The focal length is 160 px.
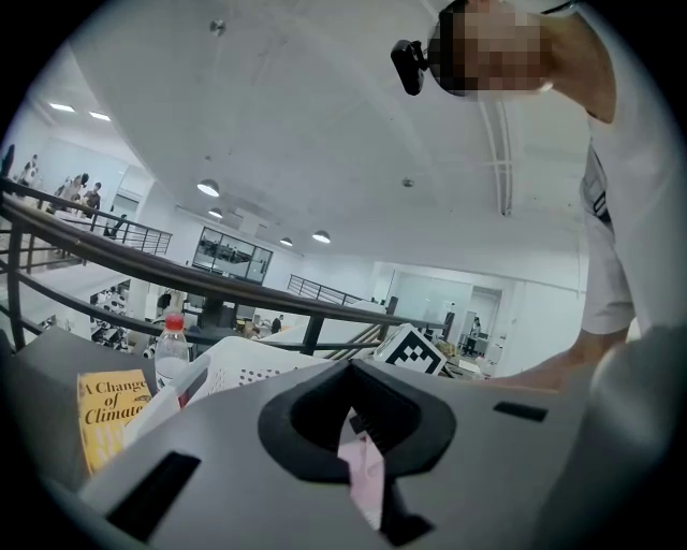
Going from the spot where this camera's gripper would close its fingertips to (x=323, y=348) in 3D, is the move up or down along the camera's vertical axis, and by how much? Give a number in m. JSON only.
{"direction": "down", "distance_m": 0.333}

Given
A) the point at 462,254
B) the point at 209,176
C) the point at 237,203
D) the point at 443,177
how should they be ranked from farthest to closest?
the point at 237,203 > the point at 209,176 > the point at 462,254 > the point at 443,177

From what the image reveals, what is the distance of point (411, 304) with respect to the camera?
16.005 feet

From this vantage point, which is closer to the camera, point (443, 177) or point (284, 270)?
point (443, 177)

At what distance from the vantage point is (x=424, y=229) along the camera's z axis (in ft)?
11.429

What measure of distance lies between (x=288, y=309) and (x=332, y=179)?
3.671 metres

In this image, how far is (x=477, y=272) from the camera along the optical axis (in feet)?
8.774

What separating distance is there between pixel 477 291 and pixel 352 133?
5802 millimetres

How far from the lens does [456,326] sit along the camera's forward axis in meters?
3.918

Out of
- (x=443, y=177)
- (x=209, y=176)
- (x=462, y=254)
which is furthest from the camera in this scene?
(x=209, y=176)

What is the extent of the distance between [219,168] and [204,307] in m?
5.602

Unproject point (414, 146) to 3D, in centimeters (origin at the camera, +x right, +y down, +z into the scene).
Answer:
(109.9, -202.8, 203.2)

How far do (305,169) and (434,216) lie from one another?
10.349ft

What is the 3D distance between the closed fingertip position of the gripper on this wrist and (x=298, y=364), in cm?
22.8

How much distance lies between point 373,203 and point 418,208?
3.739 ft

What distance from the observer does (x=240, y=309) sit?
6869 millimetres

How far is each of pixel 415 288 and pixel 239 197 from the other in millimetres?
6806

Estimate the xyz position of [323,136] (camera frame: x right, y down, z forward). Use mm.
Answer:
(-378, -2439, 2324)

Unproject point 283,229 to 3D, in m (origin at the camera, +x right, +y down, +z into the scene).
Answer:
(-2.249, -1.684, 5.608)

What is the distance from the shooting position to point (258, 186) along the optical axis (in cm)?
420.7

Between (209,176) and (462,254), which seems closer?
(462,254)

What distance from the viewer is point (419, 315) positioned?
464.8 centimetres

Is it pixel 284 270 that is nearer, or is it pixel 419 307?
pixel 419 307

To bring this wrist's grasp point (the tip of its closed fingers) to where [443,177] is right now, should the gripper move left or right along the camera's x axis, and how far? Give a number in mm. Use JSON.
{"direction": "right", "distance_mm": 1783}

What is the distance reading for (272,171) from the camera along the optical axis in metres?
3.462

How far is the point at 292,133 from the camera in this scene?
232.2cm

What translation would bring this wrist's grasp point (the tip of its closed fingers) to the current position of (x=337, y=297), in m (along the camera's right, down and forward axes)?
(-0.246, 0.643, 4.952)
